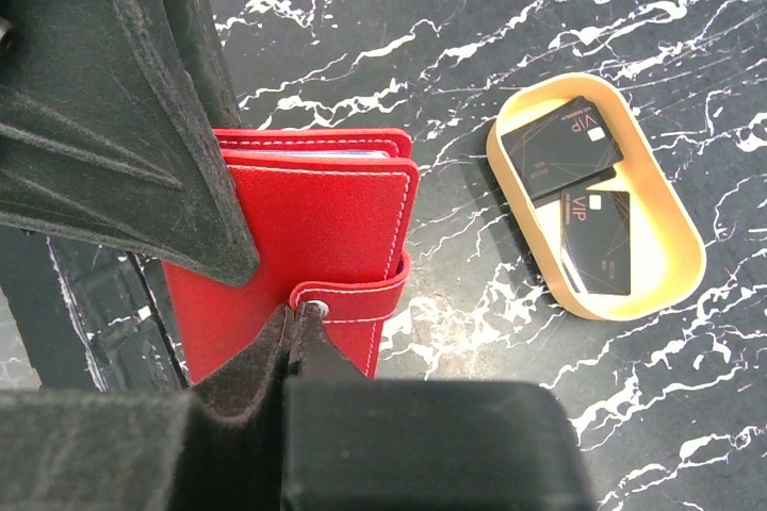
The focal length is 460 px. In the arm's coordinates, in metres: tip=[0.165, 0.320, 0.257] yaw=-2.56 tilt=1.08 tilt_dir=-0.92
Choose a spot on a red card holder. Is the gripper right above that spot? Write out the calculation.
Red card holder: at (325, 180)
Spot straight below the gripper: (340, 338)
Error right in the image ≈ 0.015 m (measured in the arm's xy plane; from this camera angle, the point appears left of the landing spot)
Error up in the image ≈ 0.031 m
Image right, in the arm's axes = (cos(yaw), sin(yaw)) = (cos(-2.56), sin(-2.56)) = (-0.836, -0.549)
Image up, in the arm's axes = (-sin(yaw), cos(yaw)) = (0.549, -0.836)
Move = error right · image right + error up · image up = 0.015 · (-0.836, -0.549) + 0.031 · (0.549, -0.836) = (0.004, -0.034) m
New position = tip + move = (0.165, 0.320) + (0.004, -0.034) = (0.169, 0.286) m
Length of the move = √(0.004² + (-0.034)²) = 0.034 m
Lined up (within 0.02 m)? 0.034 ≥ 0.02, so no
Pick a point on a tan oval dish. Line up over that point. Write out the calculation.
Tan oval dish: at (667, 244)
Spot straight below the gripper: (340, 338)
Error right in the image ≈ 0.258 m
Error up in the image ≈ 0.068 m
Image right, in the arm's axes = (cos(yaw), sin(yaw)) = (cos(-2.56), sin(-2.56)) = (-0.836, -0.549)
Image up, in the arm's axes = (-sin(yaw), cos(yaw)) = (0.549, -0.836)
Move = error right · image right + error up · image up = 0.258 · (-0.836, -0.549) + 0.068 · (0.549, -0.836) = (-0.178, -0.198) m
New position = tip + move = (0.165, 0.320) + (-0.178, -0.198) = (-0.013, 0.122) m
Length of the move = √((-0.178)² + (-0.198)²) = 0.266 m
Already lined up (within 0.02 m)? 0.266 ≥ 0.02, so no
